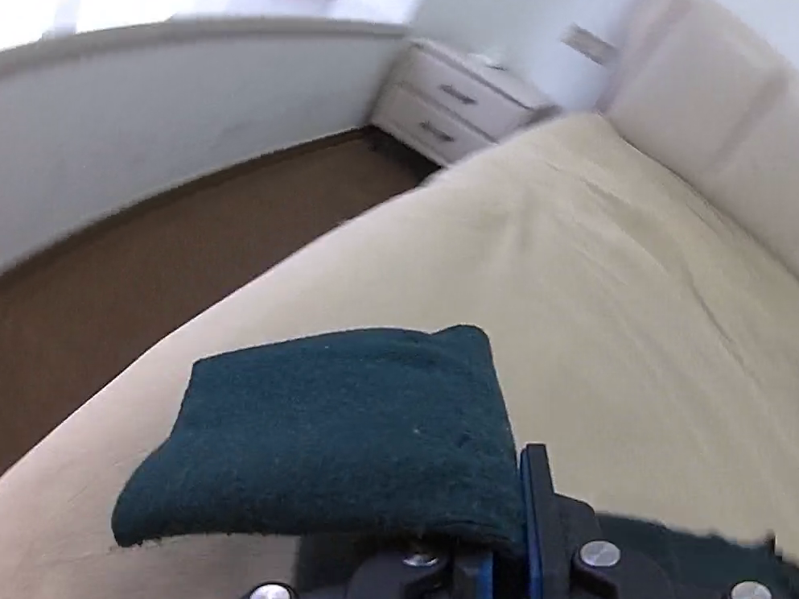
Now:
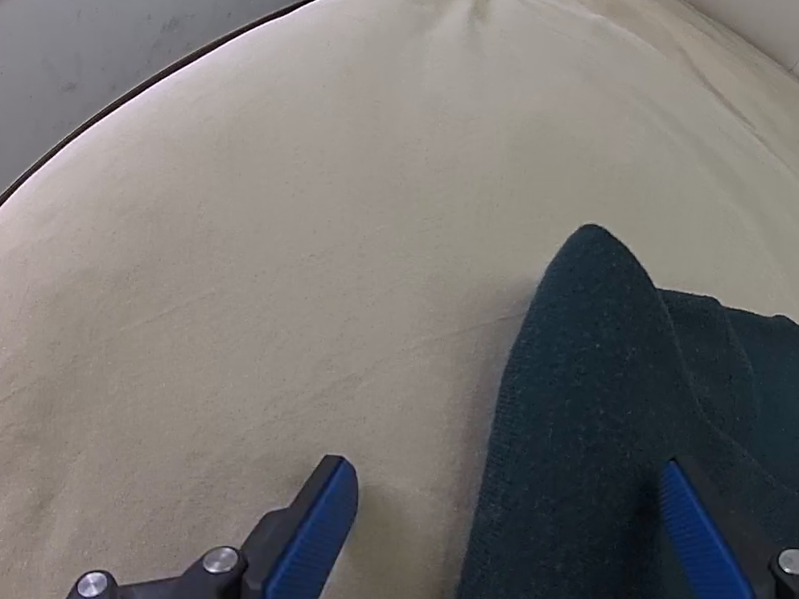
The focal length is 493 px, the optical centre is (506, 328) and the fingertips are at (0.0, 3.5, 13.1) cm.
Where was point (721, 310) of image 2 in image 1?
[658, 521]
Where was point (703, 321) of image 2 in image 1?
[646, 537]
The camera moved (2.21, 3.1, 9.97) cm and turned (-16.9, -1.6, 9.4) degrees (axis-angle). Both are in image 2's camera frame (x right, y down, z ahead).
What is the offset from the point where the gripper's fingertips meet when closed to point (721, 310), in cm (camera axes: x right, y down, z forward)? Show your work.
Match in image 1: (658, 521)
Lens distortion: too large to triangulate
Estimated depth ~ 22.2 cm
Right of the camera ~ 10.4 cm
Down from the camera ~ -0.9 cm
Offset = (right, down, depth) - fingertips = (10.4, -0.9, 22.2) - (0.0, 3.5, 13.1) = (10.4, -4.4, 9.1) cm
Between the fingers? no
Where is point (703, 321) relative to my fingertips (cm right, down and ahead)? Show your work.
Match in image 1: (646, 537)
Lens distortion: too large to triangulate
Estimated depth ~ 21.2 cm
Right of the camera ~ 9.0 cm
Down from the camera ~ -0.3 cm
Offset = (right, down, depth) - fingertips = (9.0, -0.3, 21.2) - (0.0, 3.5, 13.1) = (9.0, -3.8, 8.1) cm
Between the fingers? no
